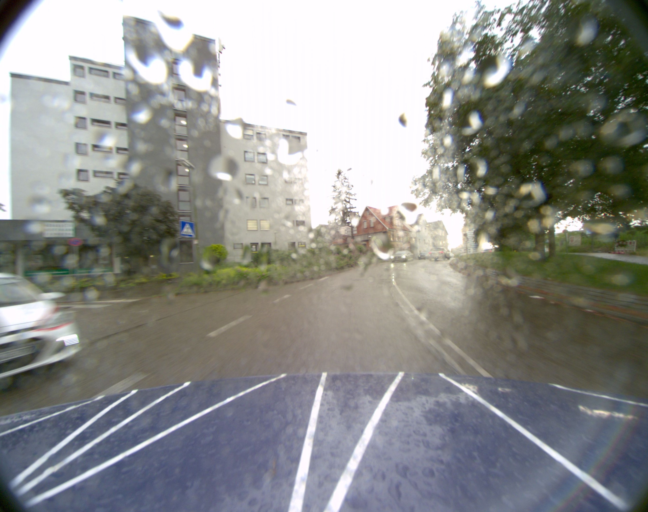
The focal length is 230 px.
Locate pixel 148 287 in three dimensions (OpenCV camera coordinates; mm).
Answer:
(-10119, 1662, 13043)

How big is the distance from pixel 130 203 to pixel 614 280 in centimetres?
2122

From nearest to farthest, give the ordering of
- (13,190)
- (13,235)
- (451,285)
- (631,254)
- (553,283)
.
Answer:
(553,283), (451,285), (13,235), (631,254), (13,190)

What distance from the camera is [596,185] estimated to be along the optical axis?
287 inches

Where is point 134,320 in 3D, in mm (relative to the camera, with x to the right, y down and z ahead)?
(-5494, 1778, 6557)

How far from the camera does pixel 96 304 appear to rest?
31.7 ft

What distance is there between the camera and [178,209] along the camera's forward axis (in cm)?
2395

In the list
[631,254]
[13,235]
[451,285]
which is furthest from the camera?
[631,254]

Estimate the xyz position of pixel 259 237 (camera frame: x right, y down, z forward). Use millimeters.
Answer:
(-7882, -2465, 27170)

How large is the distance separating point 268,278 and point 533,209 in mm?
14757

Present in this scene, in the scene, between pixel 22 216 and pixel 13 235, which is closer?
pixel 13 235

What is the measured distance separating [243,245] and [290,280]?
16009 millimetres

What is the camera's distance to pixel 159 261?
75.9 ft

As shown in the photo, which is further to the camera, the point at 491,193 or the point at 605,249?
the point at 605,249

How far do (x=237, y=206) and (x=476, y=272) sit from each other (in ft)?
79.1

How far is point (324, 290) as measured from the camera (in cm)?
1018

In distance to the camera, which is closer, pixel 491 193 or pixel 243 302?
pixel 243 302

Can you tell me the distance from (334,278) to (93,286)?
47.2 feet

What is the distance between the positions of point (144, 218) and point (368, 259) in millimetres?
20014

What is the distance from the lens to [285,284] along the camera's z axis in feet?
39.3

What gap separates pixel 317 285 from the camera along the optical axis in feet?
38.7

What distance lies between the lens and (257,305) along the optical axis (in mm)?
7826

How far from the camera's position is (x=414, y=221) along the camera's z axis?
170 feet
